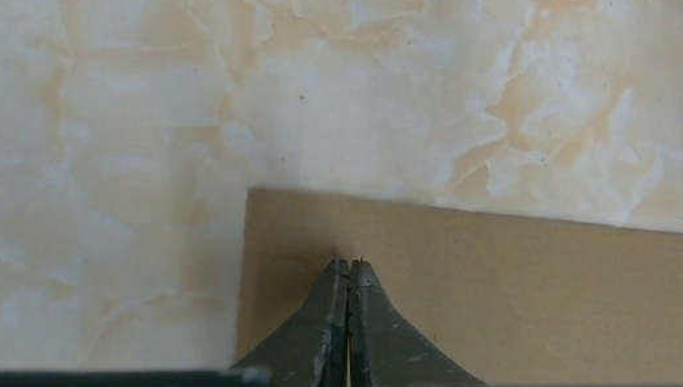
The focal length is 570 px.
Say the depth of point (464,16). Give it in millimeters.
174 mm
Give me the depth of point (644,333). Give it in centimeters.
20 cm
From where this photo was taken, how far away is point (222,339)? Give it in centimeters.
15 cm
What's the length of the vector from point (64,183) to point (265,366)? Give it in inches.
3 in
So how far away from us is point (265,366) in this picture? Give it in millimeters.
81 mm
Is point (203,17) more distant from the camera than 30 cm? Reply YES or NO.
NO
